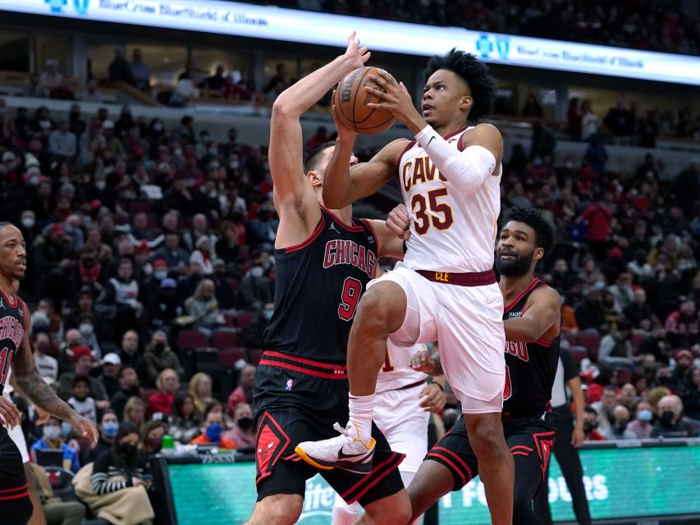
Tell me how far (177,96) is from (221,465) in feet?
52.7

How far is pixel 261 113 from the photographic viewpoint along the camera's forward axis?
2544 centimetres

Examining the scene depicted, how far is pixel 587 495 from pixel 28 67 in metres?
18.5

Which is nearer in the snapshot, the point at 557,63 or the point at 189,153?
the point at 189,153

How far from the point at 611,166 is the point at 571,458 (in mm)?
22028

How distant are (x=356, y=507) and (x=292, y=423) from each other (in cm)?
155

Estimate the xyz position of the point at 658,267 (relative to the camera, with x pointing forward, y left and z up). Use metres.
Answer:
(23.13, -6.62, -0.11)

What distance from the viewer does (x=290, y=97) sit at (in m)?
5.41

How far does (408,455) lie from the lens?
6792 millimetres

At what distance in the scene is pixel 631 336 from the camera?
754 inches

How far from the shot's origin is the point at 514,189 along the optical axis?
24.1 m

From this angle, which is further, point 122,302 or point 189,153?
point 189,153

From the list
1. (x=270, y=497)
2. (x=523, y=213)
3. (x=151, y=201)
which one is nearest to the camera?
(x=270, y=497)

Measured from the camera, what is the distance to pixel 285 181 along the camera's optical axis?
536 cm

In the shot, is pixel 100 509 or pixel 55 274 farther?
pixel 55 274

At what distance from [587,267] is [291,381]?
55.5ft

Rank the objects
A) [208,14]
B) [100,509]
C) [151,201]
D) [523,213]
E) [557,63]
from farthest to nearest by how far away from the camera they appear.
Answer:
1. [557,63]
2. [208,14]
3. [151,201]
4. [100,509]
5. [523,213]

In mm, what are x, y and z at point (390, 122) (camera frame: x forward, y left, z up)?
(5451, -204, 709)

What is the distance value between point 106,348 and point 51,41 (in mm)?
12965

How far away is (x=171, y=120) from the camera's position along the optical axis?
928 inches

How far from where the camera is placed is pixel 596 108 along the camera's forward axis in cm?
3468

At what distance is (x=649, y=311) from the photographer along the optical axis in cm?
2040

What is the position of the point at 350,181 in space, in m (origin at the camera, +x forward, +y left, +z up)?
(5.48, 0.00, 0.41)
